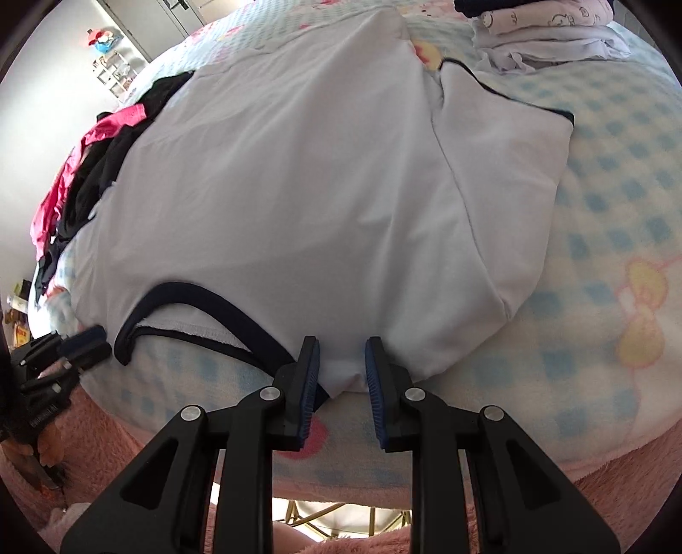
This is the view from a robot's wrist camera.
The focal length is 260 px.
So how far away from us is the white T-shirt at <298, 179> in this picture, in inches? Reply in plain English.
The z-distance from the camera to the white T-shirt at <298, 179> is 5.1 inches.

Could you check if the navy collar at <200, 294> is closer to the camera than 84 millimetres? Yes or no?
no

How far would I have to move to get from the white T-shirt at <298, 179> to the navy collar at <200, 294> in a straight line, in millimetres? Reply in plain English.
The distance of the white T-shirt at <298, 179> from the navy collar at <200, 294> is about 81 millimetres.

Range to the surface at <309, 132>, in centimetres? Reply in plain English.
Seen from the camera, the surface at <309, 132> lies at a depth of 13.7 centimetres.

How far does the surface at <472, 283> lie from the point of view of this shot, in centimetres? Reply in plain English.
The depth of the surface at <472, 283> is 9.0 centimetres.

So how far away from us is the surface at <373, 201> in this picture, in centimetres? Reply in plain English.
Measured from the camera, the surface at <373, 201> is 11.8 centimetres away.

